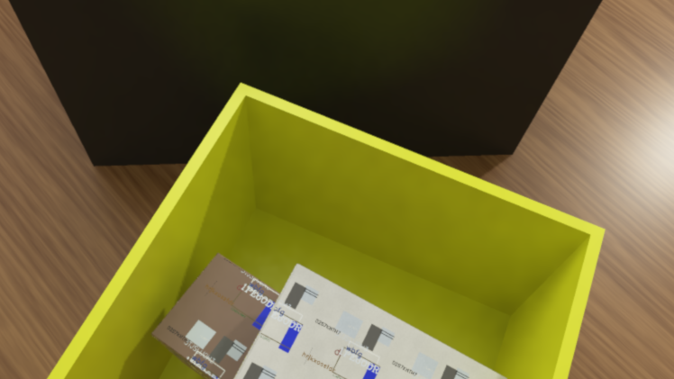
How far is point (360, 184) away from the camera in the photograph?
0.474 m

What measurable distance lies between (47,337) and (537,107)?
1.492 feet

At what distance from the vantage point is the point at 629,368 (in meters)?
0.540

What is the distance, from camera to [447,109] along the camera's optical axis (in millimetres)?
561

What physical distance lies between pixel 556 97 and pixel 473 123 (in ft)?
0.481

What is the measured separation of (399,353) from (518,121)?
11.20 inches

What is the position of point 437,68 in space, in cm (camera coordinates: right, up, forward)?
(8.0, 9.6, 51.1)

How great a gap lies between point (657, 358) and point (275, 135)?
1.240 feet

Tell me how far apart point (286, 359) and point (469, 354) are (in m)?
0.215

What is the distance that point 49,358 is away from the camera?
513 millimetres

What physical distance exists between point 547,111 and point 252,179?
1.063 ft

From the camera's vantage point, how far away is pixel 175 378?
509mm

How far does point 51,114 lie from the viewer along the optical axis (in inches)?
24.52

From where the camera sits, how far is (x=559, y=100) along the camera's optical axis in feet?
2.216

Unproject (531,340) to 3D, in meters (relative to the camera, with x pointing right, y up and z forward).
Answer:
(0.136, -0.106, 0.446)

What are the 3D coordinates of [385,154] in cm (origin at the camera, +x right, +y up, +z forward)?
(3.2, 2.3, 42.9)

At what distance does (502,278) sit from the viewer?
0.504 m

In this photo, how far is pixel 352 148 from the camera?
0.439 m
